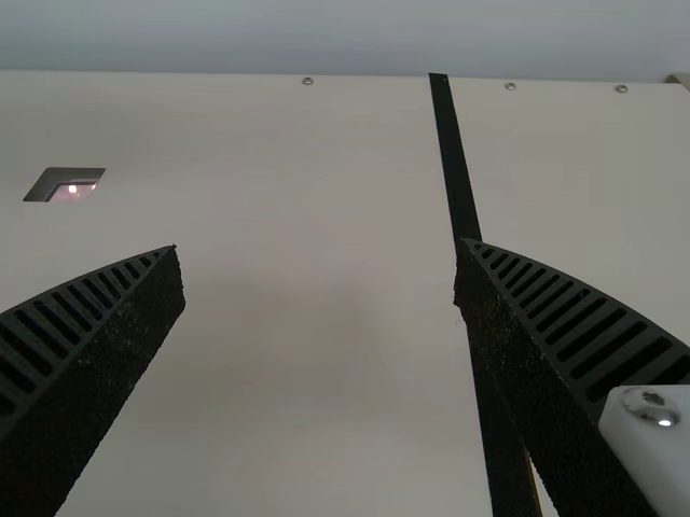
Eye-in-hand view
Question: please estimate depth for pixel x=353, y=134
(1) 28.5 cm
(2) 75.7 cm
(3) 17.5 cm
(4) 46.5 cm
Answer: (4) 46.5 cm

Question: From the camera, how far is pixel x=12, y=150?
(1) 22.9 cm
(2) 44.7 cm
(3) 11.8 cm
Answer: (2) 44.7 cm

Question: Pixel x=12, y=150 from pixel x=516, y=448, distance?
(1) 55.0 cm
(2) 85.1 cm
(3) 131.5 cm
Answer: (1) 55.0 cm

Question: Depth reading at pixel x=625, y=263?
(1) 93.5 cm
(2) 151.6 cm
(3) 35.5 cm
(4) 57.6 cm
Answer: (3) 35.5 cm

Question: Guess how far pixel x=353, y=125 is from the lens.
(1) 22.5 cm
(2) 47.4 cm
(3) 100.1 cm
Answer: (2) 47.4 cm

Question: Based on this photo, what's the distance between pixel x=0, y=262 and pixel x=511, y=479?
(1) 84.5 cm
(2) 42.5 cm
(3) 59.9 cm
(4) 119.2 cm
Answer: (2) 42.5 cm

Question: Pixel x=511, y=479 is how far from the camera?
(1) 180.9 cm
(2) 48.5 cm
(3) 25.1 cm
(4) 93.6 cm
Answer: (3) 25.1 cm

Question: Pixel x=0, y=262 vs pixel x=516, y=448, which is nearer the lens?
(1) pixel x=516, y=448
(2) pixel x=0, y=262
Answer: (1) pixel x=516, y=448

